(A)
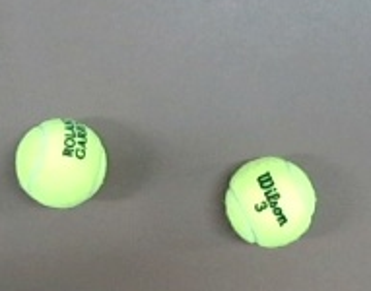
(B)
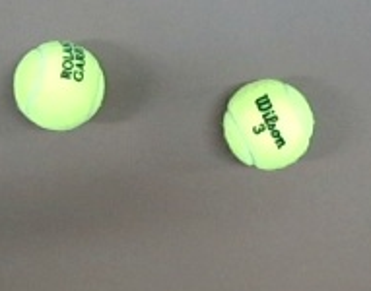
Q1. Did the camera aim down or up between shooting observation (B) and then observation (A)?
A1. Up.

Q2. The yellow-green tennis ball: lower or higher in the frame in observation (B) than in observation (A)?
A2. Higher.

